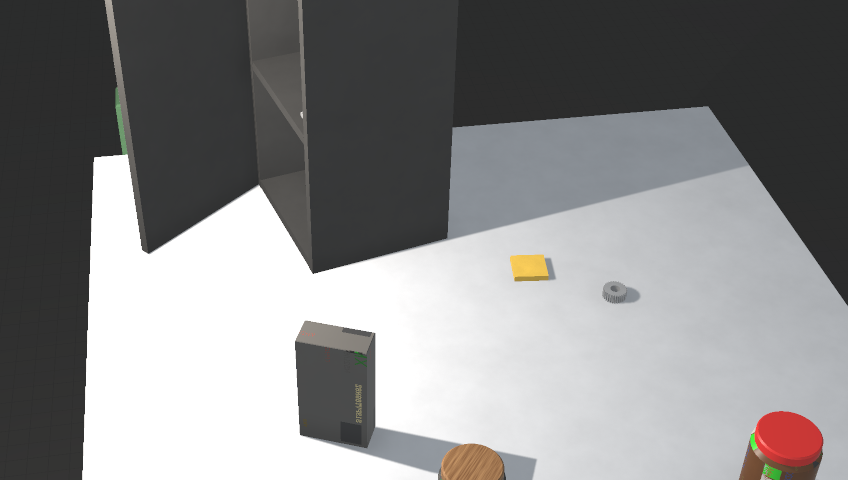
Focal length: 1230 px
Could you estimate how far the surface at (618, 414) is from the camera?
Its depth is about 1.58 m.

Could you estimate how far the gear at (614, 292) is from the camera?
Its depth is about 1.75 m.

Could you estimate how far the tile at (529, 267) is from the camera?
Its depth is about 1.80 m.

